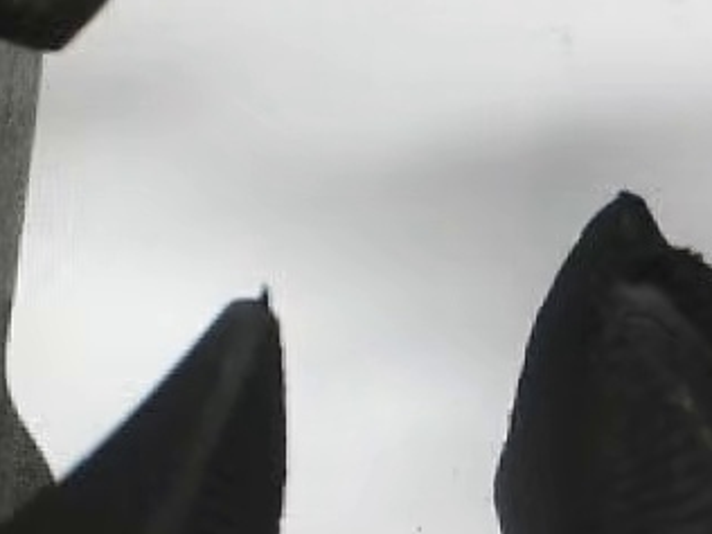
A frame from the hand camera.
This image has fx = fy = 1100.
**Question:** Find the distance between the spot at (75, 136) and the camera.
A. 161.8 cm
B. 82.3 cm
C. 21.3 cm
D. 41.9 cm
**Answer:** D. 41.9 cm

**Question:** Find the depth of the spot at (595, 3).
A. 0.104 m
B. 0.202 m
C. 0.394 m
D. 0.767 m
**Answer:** C. 0.394 m

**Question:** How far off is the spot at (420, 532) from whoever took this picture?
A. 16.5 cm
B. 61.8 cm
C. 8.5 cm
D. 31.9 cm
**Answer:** D. 31.9 cm

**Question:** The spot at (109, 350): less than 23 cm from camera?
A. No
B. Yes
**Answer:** A. No

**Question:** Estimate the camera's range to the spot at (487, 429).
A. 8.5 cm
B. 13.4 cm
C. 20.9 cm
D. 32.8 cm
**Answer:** D. 32.8 cm

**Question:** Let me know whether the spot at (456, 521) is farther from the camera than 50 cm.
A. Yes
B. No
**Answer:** B. No

